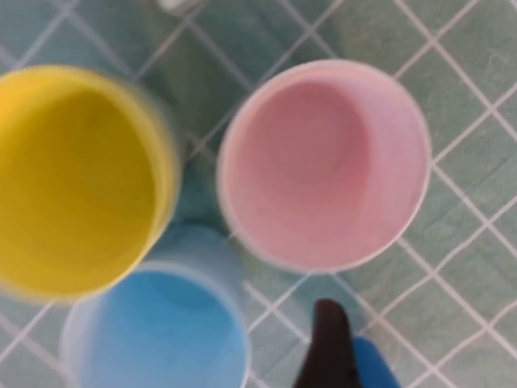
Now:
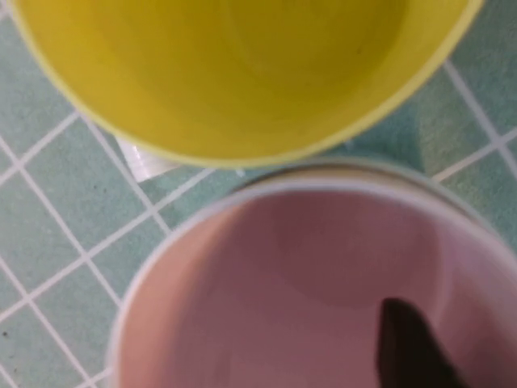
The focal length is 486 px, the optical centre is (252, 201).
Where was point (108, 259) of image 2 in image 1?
[48, 325]
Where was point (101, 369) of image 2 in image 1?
out of view
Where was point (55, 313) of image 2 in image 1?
[17, 371]
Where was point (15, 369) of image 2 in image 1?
out of view
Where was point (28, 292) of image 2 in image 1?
out of view
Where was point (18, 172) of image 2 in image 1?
out of view
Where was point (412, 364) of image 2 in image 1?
on the gripper
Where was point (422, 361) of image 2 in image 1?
on the gripper
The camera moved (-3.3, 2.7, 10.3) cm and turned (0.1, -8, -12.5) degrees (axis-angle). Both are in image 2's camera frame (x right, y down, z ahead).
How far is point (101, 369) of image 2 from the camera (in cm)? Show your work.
Same point in image 1: out of view, so can't triangulate
Estimated depth ≈ 23.8 cm
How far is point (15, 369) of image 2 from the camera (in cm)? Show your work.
Same point in image 1: out of view, so can't triangulate
Estimated depth ≈ 25.2 cm
